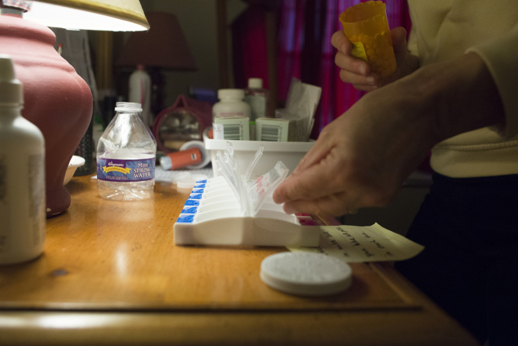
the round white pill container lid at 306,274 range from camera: 40.1 cm
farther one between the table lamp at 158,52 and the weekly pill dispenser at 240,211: the table lamp
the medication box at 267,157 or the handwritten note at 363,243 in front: the handwritten note
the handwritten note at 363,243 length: 12.4 cm
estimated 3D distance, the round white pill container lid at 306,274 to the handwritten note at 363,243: 10.9 cm
